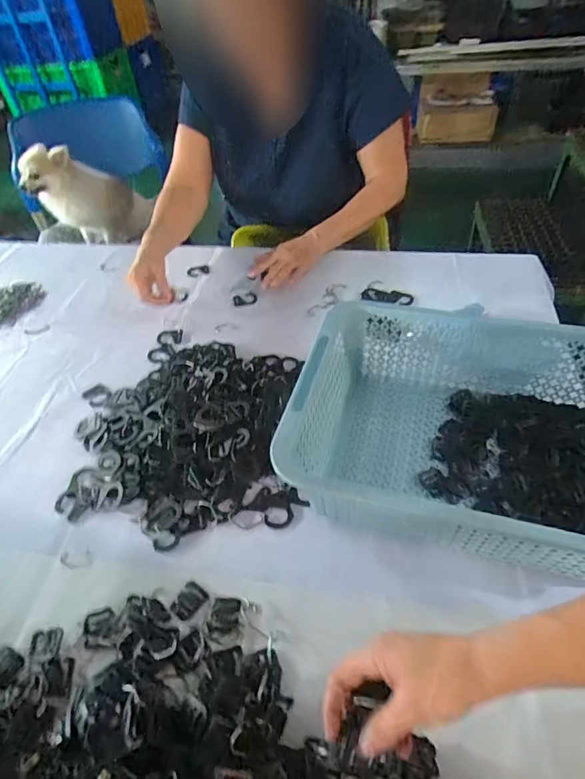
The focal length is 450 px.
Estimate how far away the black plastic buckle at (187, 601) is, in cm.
46.0
